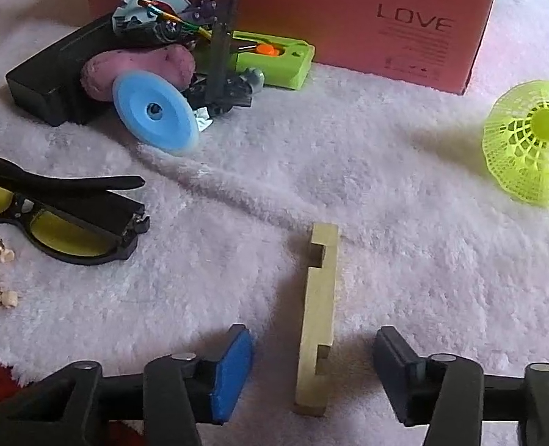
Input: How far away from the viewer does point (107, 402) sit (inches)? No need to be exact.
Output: 3
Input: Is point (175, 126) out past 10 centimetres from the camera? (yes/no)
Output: yes
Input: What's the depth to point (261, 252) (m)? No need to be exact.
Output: 0.18
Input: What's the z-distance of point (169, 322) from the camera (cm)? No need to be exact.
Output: 16
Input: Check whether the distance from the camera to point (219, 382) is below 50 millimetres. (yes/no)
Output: no
